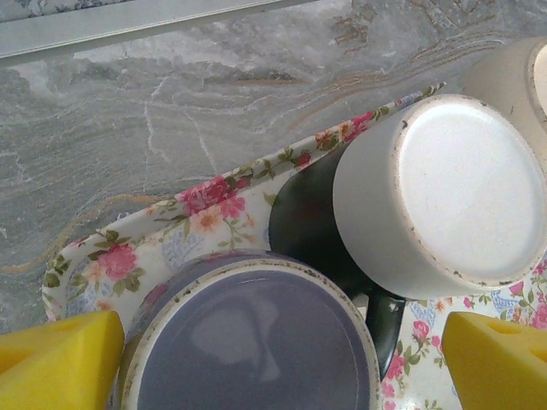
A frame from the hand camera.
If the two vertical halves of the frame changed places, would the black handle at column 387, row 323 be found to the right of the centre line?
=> no
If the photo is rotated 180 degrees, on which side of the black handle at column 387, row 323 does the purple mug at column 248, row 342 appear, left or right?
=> right
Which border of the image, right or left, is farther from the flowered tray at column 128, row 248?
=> right
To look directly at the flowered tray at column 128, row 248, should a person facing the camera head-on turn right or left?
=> right
